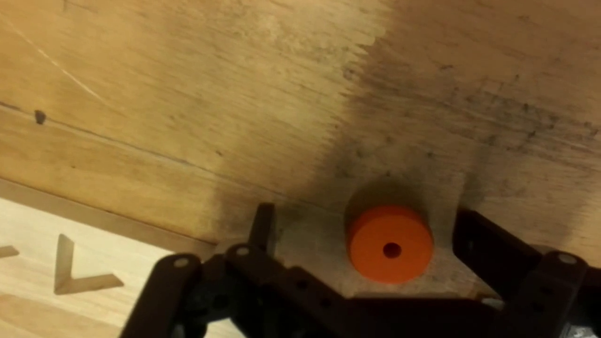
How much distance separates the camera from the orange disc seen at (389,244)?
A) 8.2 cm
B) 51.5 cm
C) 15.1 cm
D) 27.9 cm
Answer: C
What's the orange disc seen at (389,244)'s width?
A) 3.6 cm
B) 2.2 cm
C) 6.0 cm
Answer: A
